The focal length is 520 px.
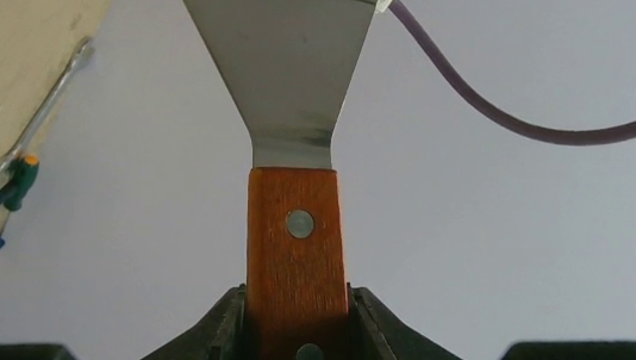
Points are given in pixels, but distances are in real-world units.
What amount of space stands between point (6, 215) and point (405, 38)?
1.923 ft

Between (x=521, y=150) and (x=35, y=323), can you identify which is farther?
(x=35, y=323)

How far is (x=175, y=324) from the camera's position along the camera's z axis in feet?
2.45

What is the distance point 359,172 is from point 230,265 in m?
0.22

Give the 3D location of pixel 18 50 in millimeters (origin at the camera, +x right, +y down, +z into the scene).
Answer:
(-314, -135, 524)

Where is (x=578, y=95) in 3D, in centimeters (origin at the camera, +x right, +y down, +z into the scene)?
(33.6, -10.9, 66.6)

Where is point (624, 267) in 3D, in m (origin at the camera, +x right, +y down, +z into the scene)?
(0.416, 0.118, 0.712)

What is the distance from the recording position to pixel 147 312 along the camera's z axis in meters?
0.74

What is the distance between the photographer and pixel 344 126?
2.245 feet

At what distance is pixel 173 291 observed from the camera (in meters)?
0.74

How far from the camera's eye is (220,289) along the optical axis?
74.0cm

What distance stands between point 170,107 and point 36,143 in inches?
7.34

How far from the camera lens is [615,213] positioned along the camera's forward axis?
0.70m

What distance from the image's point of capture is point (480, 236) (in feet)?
2.32

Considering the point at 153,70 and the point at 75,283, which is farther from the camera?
the point at 75,283

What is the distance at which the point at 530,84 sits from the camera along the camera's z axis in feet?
2.18

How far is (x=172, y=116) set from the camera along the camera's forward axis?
2.285 ft

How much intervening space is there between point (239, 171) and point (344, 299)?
2.063ft

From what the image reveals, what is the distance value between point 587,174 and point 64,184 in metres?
0.71

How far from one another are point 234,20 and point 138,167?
653mm

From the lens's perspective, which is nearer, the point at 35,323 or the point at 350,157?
the point at 350,157
